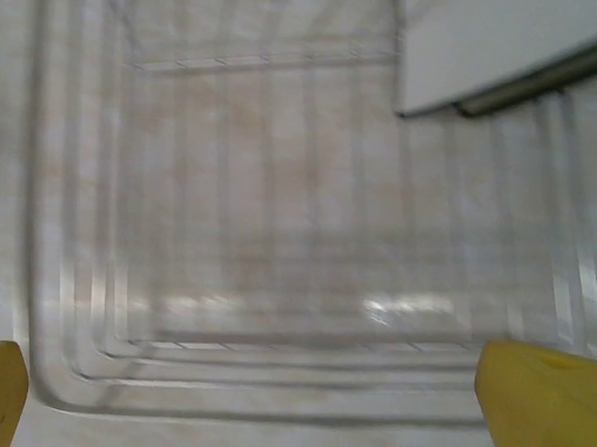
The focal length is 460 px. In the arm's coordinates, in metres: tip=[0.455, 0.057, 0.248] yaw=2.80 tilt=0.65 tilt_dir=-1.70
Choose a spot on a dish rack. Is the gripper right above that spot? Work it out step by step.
Dish rack: pixel (262, 249)
Going straight down, the gripper lands at: (301, 302)
Offset right in the picture ≈ -0.027 m
Offset up in the picture ≈ 0.036 m
Picture right, in the arm's axes = (cos(yaw), sin(yaw)) = (cos(2.80), sin(2.80)) = (-0.942, 0.335)
Picture up, in the arm's axes = (-sin(yaw), cos(yaw)) = (-0.335, -0.942)
Move = offset right × picture right + offset up × picture up = -0.027 × (-0.942, 0.335) + 0.036 × (-0.335, -0.942) = (0.013, -0.043) m
New position = tip + move = (0.455, 0.057) + (0.013, -0.043) = (0.468, 0.014) m
Distance to move = √(0.013² + (-0.043)²) = 0.045 m
Lined up (within 0.02 m)? 0.045 ≥ 0.02, so no
